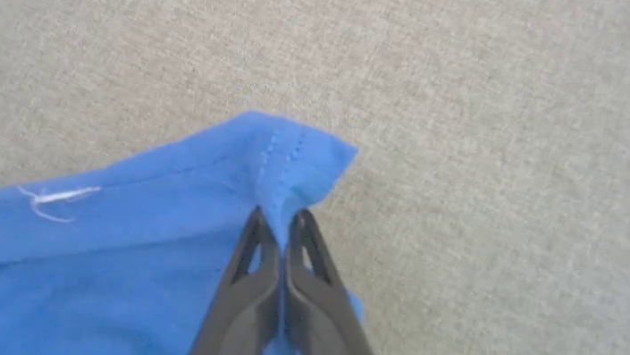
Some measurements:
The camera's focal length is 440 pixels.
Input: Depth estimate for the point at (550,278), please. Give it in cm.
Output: Approximately 16.7 centimeters
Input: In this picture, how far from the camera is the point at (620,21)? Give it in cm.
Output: Approximately 19.7 centimeters
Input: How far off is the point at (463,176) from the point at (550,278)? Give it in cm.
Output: Approximately 4.6 centimeters
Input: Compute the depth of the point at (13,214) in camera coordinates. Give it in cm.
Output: Approximately 16.2 centimeters
